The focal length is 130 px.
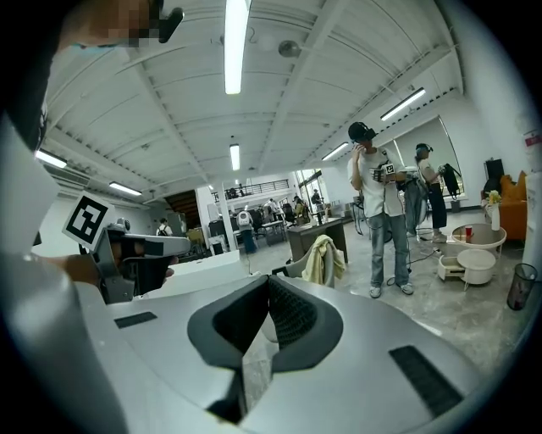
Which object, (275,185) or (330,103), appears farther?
(275,185)

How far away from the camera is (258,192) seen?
483.7cm

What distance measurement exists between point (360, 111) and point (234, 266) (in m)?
3.736

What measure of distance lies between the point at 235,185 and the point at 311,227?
3798 mm

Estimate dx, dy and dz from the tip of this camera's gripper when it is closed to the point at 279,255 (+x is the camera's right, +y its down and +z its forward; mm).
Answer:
(180, 932, 2944)

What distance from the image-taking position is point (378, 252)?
0.955 m

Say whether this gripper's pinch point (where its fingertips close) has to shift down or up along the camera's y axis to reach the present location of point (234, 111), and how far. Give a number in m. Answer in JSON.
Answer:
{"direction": "up", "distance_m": 1.752}

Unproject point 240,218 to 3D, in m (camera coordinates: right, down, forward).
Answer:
(-0.882, 0.082, 3.482)

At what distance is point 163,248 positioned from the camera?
0.134m

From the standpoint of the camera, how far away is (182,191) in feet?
12.715

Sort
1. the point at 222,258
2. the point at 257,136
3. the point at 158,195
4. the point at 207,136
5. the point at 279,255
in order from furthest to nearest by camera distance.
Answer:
1. the point at 158,195
2. the point at 279,255
3. the point at 257,136
4. the point at 207,136
5. the point at 222,258

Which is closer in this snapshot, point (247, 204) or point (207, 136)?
point (207, 136)

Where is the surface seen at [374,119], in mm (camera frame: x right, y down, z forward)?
(2593, -2409, 2260)

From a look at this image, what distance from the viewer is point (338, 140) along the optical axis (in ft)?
9.696

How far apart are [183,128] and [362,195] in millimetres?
2776

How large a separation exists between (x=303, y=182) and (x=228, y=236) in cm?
344.2

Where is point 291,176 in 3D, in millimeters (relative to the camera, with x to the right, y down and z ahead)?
(789, -1541, 4966)

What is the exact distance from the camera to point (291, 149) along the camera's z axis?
137.39 inches

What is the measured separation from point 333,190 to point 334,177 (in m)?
0.514

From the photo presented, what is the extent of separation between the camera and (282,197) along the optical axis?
16.388 feet

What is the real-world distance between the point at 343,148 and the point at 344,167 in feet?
2.628

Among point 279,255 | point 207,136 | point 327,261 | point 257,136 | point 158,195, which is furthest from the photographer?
point 158,195

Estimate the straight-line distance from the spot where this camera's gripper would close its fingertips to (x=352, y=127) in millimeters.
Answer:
1279

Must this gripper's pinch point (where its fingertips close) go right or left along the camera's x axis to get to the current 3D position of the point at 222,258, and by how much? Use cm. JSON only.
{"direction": "left", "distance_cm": 74.2}

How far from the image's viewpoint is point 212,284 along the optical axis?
4.630 feet

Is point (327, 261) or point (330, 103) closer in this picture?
point (327, 261)

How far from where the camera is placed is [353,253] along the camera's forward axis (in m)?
2.055
